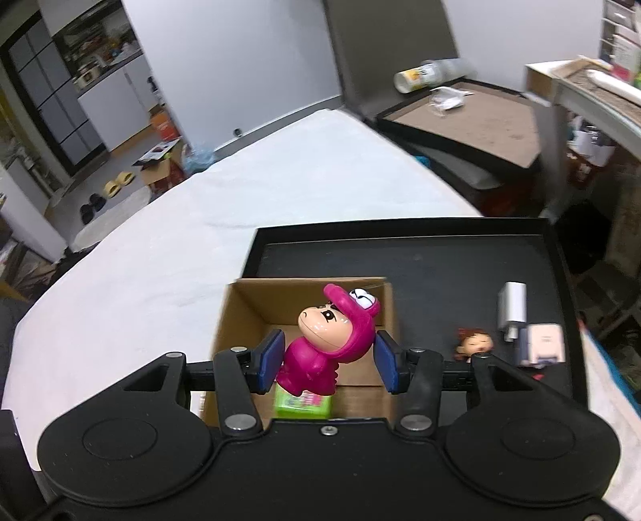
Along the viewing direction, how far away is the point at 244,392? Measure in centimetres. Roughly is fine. 7 cm
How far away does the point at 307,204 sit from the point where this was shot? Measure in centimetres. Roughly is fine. 46 cm
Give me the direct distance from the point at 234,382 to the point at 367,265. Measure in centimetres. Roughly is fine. 30 cm
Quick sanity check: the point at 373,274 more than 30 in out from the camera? no
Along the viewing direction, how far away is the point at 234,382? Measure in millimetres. 75 mm
